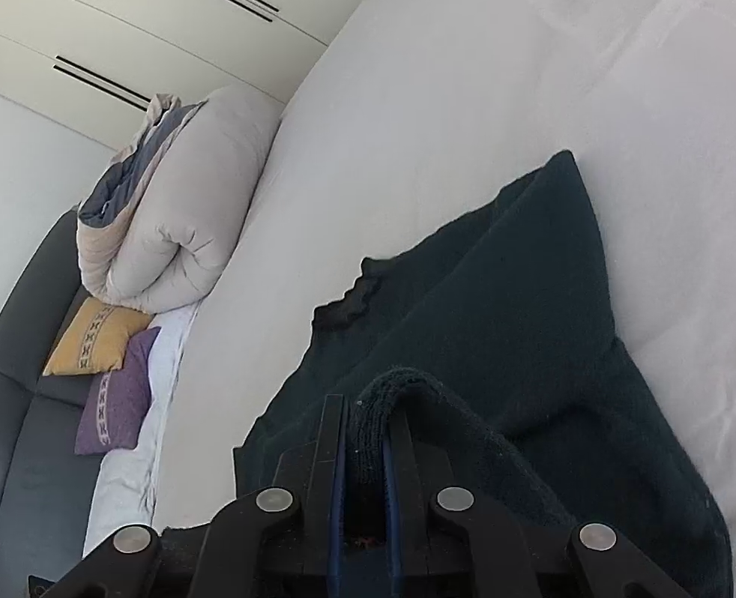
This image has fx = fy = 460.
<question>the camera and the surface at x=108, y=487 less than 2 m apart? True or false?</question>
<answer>true</answer>
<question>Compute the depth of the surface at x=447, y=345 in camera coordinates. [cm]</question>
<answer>33.3 cm.</answer>
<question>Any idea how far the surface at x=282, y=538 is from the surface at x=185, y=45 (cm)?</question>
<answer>Around 310.1 cm, point to point.</answer>
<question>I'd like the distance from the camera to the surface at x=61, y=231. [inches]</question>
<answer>The surface at x=61, y=231 sits about 80.4 in away.</answer>
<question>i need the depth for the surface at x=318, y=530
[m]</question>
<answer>Depth: 0.072 m.</answer>
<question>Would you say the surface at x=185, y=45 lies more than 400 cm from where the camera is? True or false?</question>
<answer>false</answer>
